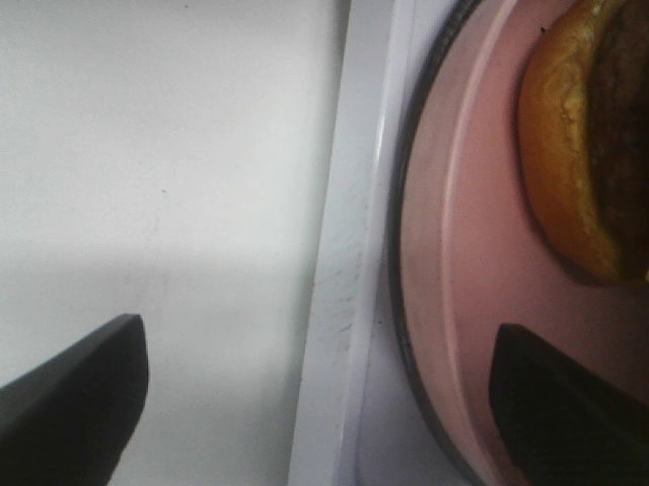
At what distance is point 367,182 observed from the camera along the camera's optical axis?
15.6 cm

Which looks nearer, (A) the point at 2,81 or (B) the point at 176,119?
(A) the point at 2,81

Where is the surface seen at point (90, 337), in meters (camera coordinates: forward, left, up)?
(0.100, 0.046, -0.022)

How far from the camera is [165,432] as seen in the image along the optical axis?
0.562 ft

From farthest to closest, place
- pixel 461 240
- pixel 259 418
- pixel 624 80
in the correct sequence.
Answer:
pixel 259 418, pixel 461 240, pixel 624 80

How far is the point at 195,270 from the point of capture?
0.176m

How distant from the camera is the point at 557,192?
158 mm

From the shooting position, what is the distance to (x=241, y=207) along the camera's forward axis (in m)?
0.184

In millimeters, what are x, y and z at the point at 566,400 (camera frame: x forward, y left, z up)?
(93, -44, -32)

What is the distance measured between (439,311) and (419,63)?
8.0 cm

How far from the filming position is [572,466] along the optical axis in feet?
0.296

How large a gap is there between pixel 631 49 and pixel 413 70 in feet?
0.197

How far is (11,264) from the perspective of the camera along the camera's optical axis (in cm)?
15.1

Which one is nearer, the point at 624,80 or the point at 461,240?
the point at 624,80

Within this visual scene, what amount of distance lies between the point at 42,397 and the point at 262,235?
114mm

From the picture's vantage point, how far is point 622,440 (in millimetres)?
77

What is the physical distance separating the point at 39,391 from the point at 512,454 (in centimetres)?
9.4

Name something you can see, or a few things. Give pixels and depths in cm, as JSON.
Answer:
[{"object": "pink plate", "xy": [467, 253], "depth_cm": 16.7}, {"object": "white table", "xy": [151, 152], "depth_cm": 16.9}, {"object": "burger", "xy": [583, 152], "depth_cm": 15.0}]
